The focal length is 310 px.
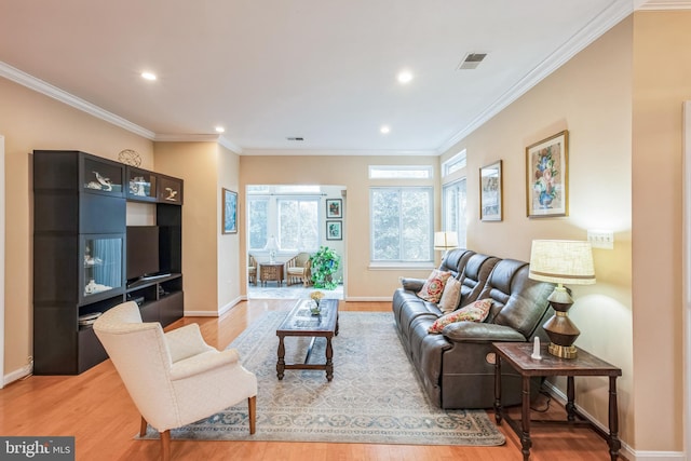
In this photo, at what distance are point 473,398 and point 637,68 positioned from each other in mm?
2517

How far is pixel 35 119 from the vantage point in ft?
9.99

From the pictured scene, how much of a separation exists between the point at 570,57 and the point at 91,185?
14.9 feet

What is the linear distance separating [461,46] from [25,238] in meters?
4.30

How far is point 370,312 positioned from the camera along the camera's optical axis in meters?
5.19

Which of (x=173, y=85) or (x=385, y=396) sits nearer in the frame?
(x=385, y=396)

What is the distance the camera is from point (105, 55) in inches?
101

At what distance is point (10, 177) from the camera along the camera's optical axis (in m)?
2.83

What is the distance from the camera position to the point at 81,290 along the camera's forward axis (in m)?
3.06

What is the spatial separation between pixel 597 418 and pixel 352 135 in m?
4.31

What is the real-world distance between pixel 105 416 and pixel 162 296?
2.35 metres

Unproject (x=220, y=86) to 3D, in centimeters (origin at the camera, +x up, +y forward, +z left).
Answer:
(148, 317, 128)

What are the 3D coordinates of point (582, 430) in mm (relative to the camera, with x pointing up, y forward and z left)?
(-1436, 2217, -1704)

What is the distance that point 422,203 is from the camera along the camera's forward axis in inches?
239

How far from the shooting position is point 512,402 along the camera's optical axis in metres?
2.42

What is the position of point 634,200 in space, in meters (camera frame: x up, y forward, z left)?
(0.19, 1.94, -1.81)

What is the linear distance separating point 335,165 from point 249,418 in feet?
15.0

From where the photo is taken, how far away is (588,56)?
2.29 m

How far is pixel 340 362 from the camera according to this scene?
330cm

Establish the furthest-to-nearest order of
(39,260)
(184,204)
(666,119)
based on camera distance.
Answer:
(184,204)
(39,260)
(666,119)

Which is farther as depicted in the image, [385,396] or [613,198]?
[385,396]

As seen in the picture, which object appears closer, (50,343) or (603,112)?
(603,112)

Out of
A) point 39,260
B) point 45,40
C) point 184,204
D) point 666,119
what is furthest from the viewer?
point 184,204
